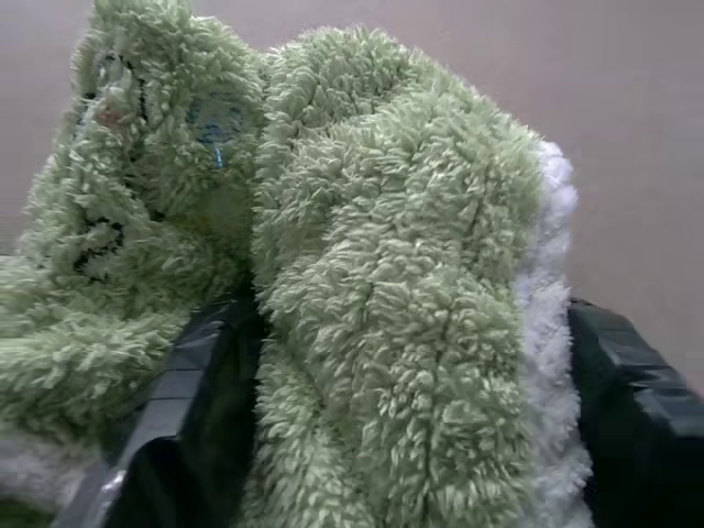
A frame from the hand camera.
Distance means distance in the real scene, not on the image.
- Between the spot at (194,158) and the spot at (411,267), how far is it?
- I'd say 0.048 m.
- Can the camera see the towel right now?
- yes
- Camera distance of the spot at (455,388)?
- Roughly 0.062 m.
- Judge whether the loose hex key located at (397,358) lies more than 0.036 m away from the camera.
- I'd need a view that shows the loose hex key, and this one doesn't.
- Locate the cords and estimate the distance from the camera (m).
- I don't see any cords in this image.
